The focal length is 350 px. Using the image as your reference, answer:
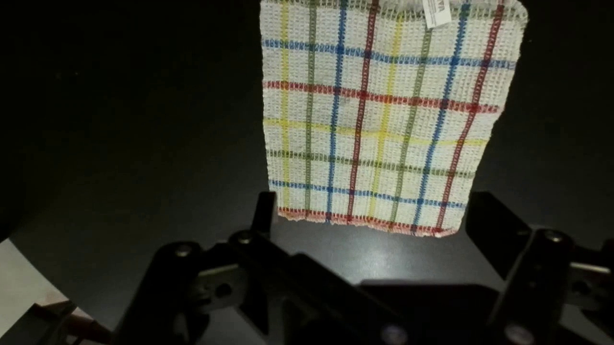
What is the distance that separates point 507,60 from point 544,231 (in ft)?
0.909

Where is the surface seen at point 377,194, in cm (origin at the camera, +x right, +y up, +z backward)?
(8.6, -2.6, -43.6)

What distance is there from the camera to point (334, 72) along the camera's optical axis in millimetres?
372

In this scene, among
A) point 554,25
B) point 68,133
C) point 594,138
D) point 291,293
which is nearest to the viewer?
point 291,293

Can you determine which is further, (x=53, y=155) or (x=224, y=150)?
(x=53, y=155)

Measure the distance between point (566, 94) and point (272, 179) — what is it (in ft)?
1.081

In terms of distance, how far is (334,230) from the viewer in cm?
48.1

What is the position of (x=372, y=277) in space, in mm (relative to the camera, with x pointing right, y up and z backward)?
(93, -151, -510)

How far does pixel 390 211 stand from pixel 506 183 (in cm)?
13.4

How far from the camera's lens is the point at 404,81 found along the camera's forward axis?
365 mm

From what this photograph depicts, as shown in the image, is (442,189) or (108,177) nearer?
(442,189)

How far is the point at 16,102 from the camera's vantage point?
0.458 meters

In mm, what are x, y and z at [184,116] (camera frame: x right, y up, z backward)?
(-150, 69, -428)

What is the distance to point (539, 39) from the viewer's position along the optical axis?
1.076ft

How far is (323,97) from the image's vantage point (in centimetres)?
38.7

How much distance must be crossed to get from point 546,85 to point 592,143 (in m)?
0.086

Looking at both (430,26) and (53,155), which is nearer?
(430,26)

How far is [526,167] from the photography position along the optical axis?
0.391 meters

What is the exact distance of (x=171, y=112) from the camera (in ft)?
1.404

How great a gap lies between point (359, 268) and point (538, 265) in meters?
0.427

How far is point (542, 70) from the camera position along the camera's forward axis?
13.40 inches

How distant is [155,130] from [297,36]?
0.218 meters

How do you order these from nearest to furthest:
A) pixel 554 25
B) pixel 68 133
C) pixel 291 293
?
pixel 291 293, pixel 554 25, pixel 68 133
